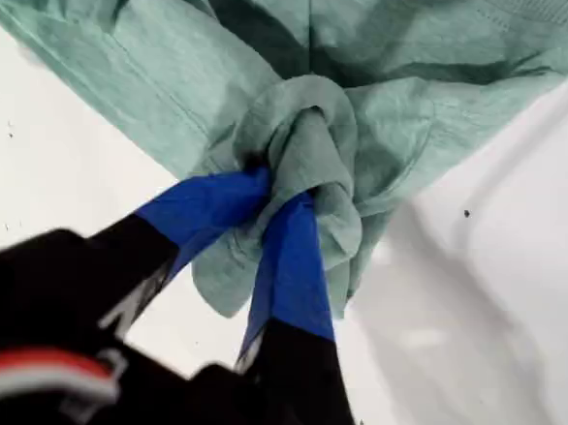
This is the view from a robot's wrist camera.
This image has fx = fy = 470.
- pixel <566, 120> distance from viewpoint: 0.179 m
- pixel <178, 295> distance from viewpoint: 0.296 m
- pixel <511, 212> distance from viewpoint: 0.197 m
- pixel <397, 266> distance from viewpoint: 0.226 m
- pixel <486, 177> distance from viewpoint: 0.197 m
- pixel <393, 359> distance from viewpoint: 0.247 m
